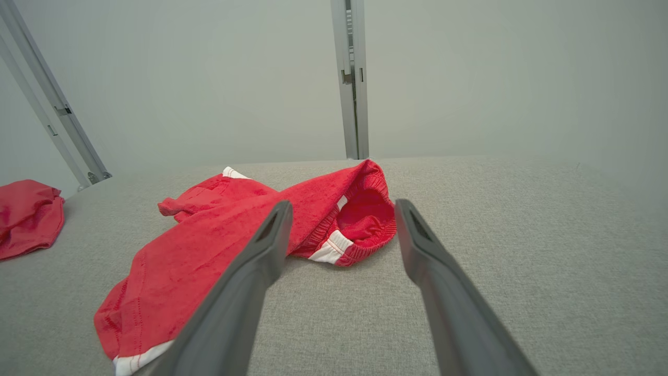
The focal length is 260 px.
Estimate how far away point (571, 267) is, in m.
0.24
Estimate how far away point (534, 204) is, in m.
0.33
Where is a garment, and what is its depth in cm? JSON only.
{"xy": [175, 267], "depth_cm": 26.3}
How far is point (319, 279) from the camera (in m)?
0.26
